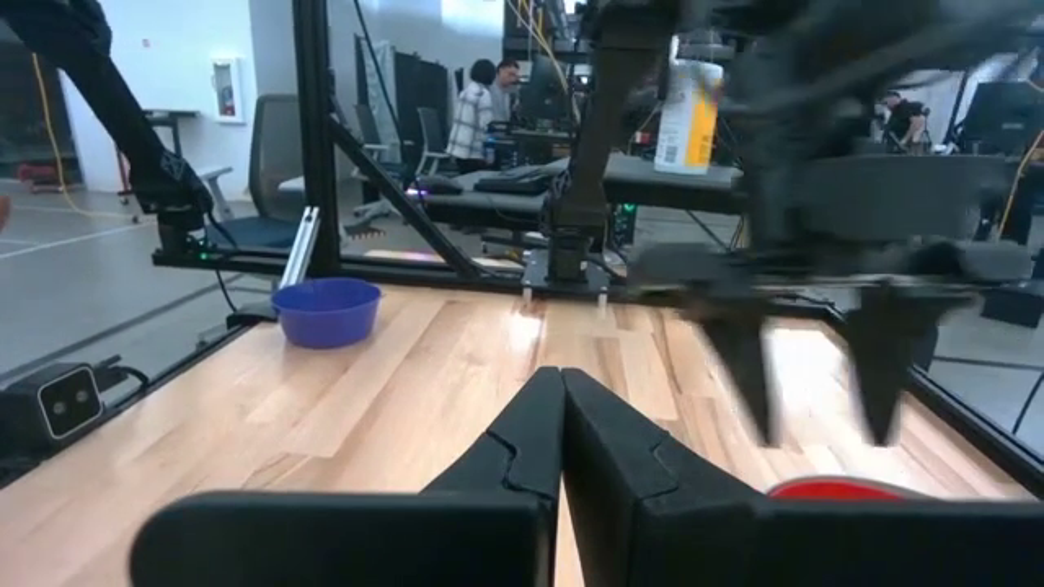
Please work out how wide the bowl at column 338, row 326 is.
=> 10.0 centimeters.
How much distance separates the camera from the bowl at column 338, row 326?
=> 56.0 centimeters.
